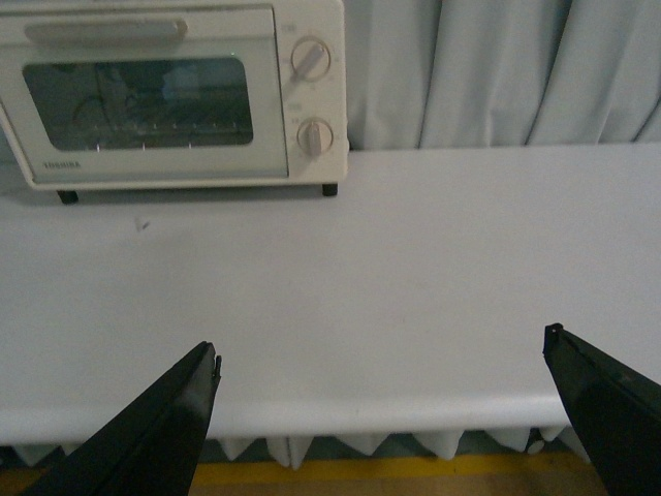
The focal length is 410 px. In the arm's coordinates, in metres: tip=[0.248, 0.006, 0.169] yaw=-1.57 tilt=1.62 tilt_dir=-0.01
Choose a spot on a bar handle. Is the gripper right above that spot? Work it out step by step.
Bar handle: pixel (104, 29)
Spot straight below the gripper: below the image
Offset right in the image: about -0.227 m
Offset up in the image: about 0.376 m
Image right, in the arm's axes = (cos(yaw), sin(yaw)) = (cos(-1.57), sin(-1.57)) = (0.001, -1.000)
Image up, in the arm's axes = (-sin(yaw), cos(yaw)) = (1.000, 0.001)
Move = offset right * image right + offset up * image up = -0.227 * (0.001, -1.000) + 0.376 * (1.000, 0.001) = (0.376, 0.227) m
New position = tip + move = (0.248, 0.006) + (0.376, 0.227) = (0.624, 0.233) m
Distance to move = sqrt(0.376^2 + 0.227^2) = 0.439 m
Lined up (within 0.02 m)? 0.439 >= 0.02, so no
